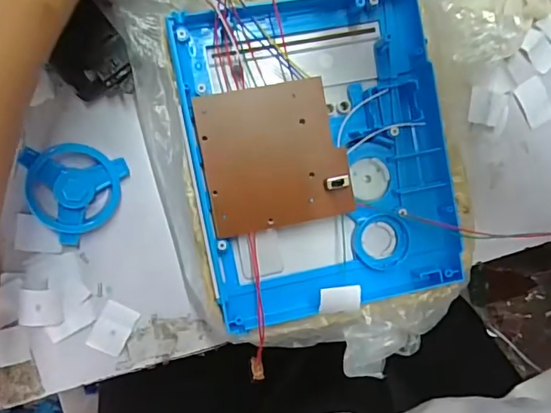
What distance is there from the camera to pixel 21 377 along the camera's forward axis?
0.289 meters

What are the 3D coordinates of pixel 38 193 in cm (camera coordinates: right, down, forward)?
(-12.6, -0.7, 26.9)

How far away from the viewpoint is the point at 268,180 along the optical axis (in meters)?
0.265

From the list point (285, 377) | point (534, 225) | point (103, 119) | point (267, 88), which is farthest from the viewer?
point (285, 377)

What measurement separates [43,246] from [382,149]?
197 millimetres

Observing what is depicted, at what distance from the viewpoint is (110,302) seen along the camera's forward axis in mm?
293

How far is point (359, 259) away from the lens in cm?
28.3

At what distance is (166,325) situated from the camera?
0.298 metres

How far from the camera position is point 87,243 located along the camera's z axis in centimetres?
29.3

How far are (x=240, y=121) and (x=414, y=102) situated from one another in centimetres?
9.6

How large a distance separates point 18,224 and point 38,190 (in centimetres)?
3.2

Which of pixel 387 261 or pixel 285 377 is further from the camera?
pixel 285 377

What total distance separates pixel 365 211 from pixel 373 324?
0.205 ft

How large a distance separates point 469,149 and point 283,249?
0.435 ft

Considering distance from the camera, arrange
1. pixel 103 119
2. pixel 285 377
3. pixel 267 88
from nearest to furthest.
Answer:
1. pixel 267 88
2. pixel 103 119
3. pixel 285 377

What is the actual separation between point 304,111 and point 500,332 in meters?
0.853

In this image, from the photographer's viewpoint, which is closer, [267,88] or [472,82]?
[267,88]

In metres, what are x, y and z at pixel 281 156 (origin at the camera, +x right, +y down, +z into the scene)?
(0.003, -0.026, 0.265)

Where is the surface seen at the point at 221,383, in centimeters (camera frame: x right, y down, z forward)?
(-4.1, 13.4, 38.7)

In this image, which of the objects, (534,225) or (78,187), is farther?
(534,225)

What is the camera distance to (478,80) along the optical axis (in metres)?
0.302

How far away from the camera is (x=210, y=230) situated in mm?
260

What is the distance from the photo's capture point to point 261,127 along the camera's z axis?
26.3cm
